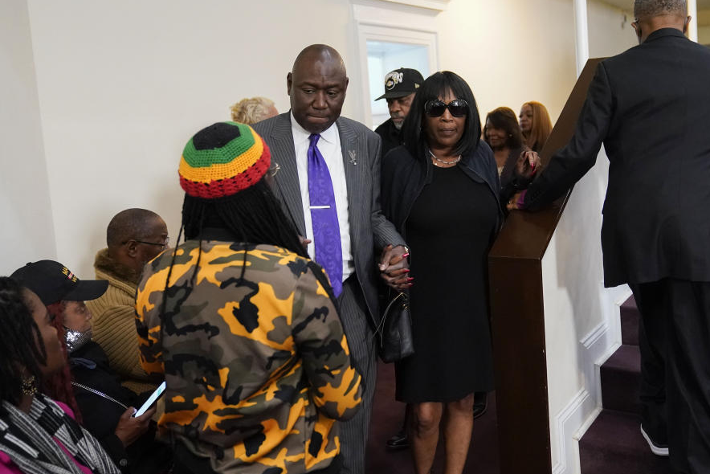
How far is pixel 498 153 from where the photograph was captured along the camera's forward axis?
15.1 feet

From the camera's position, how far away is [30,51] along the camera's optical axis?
10.6ft

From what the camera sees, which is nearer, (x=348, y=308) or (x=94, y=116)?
(x=348, y=308)

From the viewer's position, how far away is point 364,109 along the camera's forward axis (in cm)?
555

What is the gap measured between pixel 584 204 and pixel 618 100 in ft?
2.59

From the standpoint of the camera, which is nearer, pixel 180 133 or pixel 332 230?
pixel 332 230

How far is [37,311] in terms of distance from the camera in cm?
159

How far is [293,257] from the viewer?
142 cm

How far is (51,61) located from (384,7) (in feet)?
10.7

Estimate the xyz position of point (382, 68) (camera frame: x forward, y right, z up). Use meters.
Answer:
(6.78, 0.28, 1.70)

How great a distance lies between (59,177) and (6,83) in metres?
0.51

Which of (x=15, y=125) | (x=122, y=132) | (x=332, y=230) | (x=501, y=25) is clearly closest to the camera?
(x=332, y=230)

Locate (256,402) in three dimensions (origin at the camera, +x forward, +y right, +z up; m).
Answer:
(1.40, -0.20, -0.34)

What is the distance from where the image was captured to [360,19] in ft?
18.1

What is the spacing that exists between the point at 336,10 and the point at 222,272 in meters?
4.40

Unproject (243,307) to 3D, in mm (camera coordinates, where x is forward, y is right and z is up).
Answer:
(1360, -224, -142)

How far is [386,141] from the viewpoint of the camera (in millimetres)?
3768

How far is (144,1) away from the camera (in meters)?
3.82

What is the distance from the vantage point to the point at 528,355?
7.91ft

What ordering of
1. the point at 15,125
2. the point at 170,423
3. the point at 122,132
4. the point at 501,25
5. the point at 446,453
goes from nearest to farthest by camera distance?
the point at 170,423
the point at 446,453
the point at 15,125
the point at 122,132
the point at 501,25

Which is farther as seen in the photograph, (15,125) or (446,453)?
(15,125)

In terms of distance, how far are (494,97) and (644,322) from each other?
5.70 m

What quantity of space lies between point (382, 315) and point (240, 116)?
5.67ft
